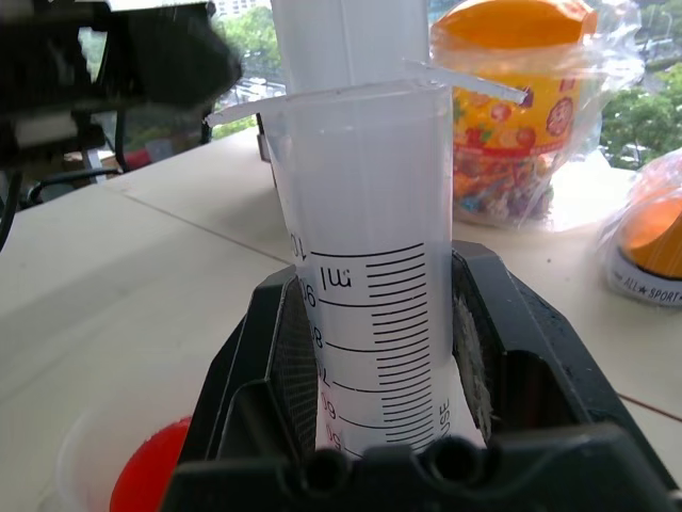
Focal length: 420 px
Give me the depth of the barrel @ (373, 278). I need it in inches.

Its depth is about 3 in.

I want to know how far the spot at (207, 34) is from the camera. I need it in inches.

It's roughly 5 in from the lens.

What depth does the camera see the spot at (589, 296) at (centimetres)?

Depth: 31 cm.

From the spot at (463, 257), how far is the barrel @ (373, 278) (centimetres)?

I'd say 2 cm.

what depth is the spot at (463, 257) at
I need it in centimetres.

Looks like 8 cm.

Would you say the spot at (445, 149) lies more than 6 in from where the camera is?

no

